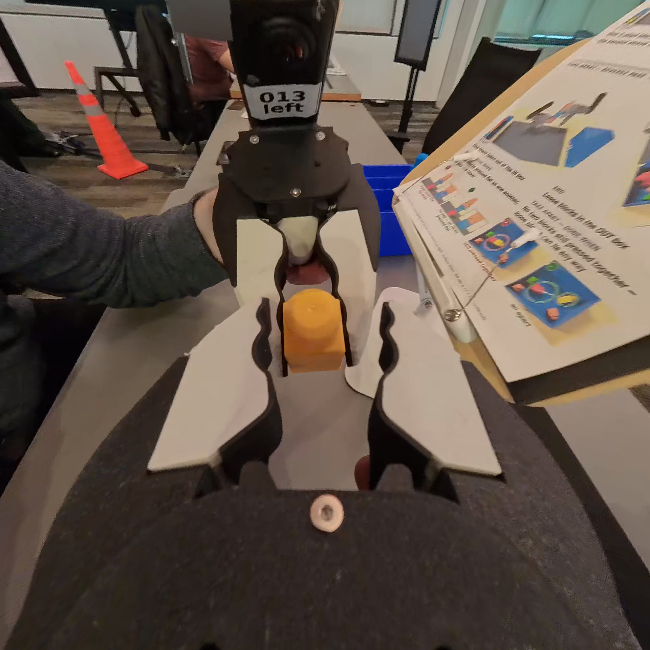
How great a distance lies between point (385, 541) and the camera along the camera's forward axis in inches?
1.80

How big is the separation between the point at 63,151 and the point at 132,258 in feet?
11.815

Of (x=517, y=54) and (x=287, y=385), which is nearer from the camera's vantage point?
(x=287, y=385)

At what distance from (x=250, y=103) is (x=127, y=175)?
9.887ft

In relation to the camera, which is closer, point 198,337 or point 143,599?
point 143,599

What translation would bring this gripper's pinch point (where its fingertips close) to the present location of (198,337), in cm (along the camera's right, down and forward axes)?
(-19.0, 2.9, 26.4)

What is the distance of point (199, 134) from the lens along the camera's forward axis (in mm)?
1997

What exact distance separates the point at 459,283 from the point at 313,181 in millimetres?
147

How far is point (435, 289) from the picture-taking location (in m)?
0.235

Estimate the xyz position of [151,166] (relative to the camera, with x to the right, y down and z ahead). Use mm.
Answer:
(-1567, -1432, 2463)

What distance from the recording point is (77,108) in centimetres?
351.3

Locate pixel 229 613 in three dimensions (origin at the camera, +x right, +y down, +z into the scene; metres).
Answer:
(-0.014, 0.041, 0.038)

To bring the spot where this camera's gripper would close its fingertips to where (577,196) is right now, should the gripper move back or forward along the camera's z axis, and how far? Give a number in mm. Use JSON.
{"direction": "forward", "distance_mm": 64}

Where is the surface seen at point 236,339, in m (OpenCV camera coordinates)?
(-0.032, 0.005, 0.097)

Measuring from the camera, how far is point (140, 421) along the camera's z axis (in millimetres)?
69

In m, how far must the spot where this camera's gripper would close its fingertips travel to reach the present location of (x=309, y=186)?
0.075

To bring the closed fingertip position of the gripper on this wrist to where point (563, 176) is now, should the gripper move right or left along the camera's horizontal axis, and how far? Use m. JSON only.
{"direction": "right", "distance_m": 0.193}

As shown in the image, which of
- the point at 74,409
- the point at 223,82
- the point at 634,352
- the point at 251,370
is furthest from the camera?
the point at 223,82

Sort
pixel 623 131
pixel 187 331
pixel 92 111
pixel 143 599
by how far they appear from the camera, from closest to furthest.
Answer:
1. pixel 143 599
2. pixel 623 131
3. pixel 187 331
4. pixel 92 111

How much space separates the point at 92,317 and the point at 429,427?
562mm

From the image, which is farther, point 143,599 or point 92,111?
point 92,111

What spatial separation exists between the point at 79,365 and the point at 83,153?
3.471m

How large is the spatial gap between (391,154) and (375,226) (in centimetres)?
111.9

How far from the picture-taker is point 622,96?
0.713 feet

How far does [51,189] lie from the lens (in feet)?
0.984

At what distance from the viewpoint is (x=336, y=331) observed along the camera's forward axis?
0.452 ft

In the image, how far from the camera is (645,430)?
1.128 feet
